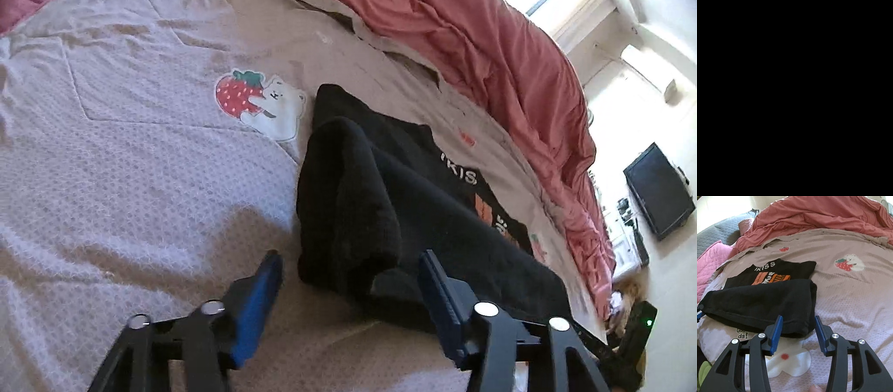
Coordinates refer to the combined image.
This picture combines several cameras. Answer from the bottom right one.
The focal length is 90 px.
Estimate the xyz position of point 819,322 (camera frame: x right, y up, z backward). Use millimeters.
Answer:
(27, -31, -96)

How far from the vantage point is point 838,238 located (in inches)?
13.87

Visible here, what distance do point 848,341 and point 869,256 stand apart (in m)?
0.312

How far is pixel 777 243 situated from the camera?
49.3 cm

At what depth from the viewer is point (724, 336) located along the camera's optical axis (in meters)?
0.175

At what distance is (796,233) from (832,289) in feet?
1.691

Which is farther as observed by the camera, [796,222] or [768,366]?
[796,222]

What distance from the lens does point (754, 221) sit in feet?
1.800

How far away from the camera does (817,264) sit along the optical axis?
26.8cm

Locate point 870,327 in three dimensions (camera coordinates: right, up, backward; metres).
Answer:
(0.128, -0.057, -0.110)

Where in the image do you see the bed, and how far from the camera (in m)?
[867,304], 0.139 m

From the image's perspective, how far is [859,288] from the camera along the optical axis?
0.169 metres

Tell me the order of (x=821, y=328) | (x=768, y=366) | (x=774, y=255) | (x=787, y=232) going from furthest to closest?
(x=787, y=232)
(x=774, y=255)
(x=768, y=366)
(x=821, y=328)

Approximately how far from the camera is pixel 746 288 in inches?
7.08

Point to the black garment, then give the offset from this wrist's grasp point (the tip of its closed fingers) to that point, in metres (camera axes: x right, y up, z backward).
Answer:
(760, 300), offset (-0.070, 0.027, -0.033)

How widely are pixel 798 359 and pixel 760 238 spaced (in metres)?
0.687

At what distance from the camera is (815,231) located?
418mm

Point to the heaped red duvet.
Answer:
(829, 215)

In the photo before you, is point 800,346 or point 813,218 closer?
point 800,346

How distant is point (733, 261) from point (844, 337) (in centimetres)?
75.3
